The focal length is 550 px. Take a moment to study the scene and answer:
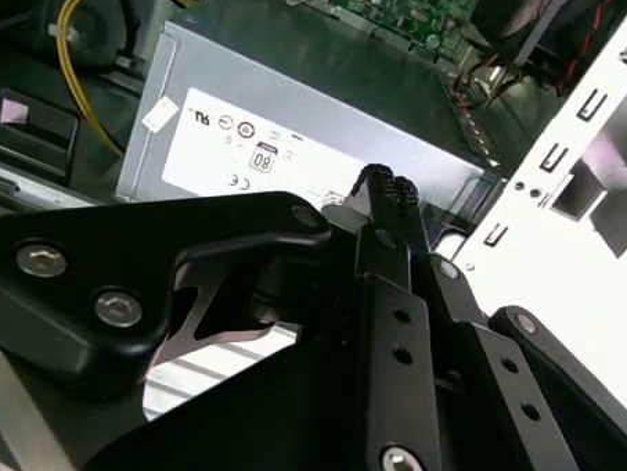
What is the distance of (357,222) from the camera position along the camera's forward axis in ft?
0.441

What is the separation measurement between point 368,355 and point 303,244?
3.5 cm

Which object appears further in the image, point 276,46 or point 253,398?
point 276,46

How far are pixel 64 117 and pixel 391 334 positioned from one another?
19.0 cm

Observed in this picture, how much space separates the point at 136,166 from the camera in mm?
227

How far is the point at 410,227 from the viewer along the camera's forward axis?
0.453 ft

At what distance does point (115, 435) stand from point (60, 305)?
0.018 m

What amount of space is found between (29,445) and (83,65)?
33.9 cm

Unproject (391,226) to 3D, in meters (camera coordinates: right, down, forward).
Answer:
(0.019, -0.002, 0.133)

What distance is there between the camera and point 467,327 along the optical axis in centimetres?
10.0

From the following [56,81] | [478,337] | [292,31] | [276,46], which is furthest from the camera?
[56,81]

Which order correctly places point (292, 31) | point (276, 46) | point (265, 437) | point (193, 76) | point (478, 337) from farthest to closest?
point (292, 31) → point (276, 46) → point (193, 76) → point (478, 337) → point (265, 437)

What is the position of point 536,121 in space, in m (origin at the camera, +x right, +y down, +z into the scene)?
(0.098, -0.050, 0.235)

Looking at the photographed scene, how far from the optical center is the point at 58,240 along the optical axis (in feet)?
0.268

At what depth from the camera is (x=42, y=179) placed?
22.8cm

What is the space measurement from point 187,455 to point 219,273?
4.1 cm

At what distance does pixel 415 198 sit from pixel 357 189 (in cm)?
1.7

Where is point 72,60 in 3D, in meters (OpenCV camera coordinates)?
(-0.156, -0.113, 0.361)

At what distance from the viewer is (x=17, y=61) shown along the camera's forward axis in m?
0.338

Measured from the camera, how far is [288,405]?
2.99 inches

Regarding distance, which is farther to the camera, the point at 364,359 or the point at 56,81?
the point at 56,81

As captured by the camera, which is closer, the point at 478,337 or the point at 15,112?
the point at 478,337

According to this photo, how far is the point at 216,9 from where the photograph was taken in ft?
0.775
